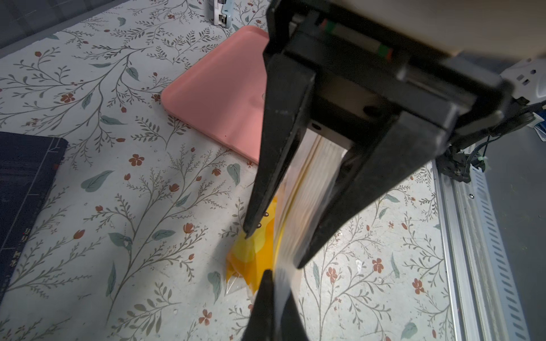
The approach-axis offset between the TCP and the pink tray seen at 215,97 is 28.0 cm.
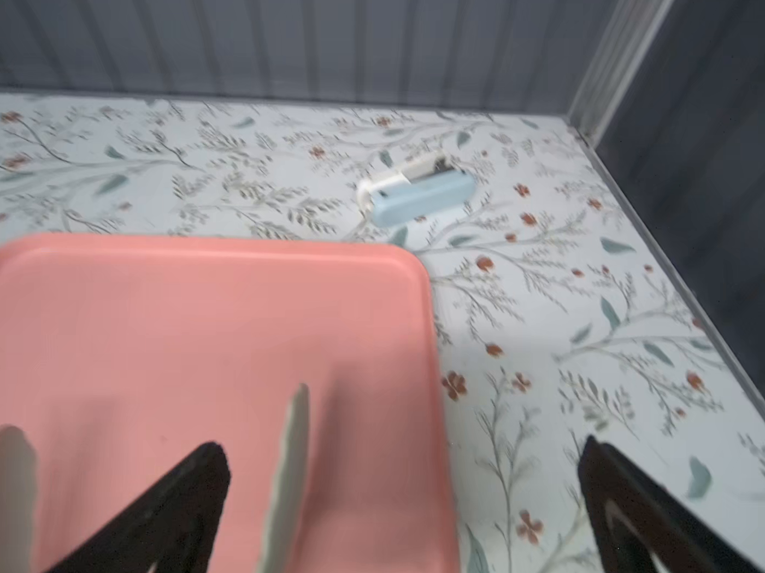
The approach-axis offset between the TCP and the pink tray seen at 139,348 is 11.4 cm.
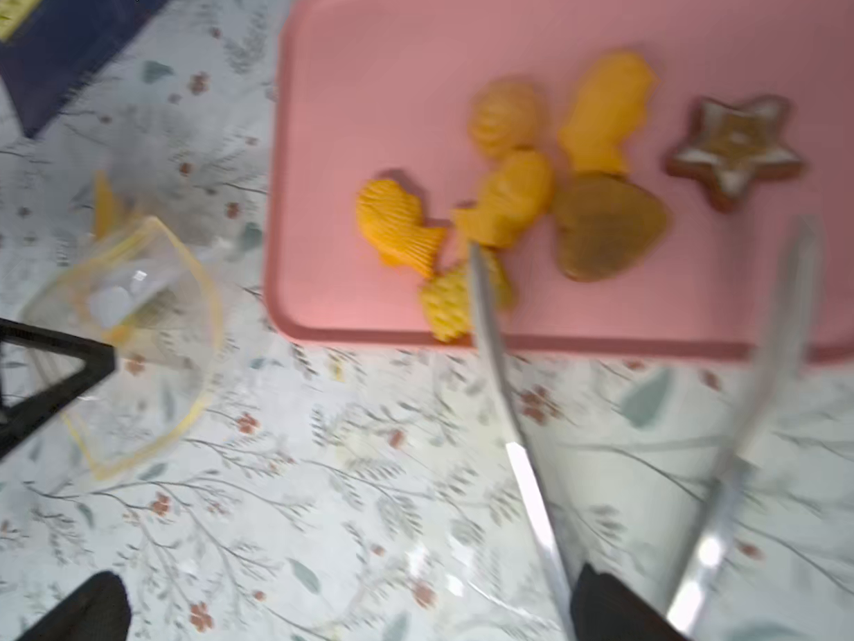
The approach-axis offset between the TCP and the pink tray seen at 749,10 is 20.0 cm.
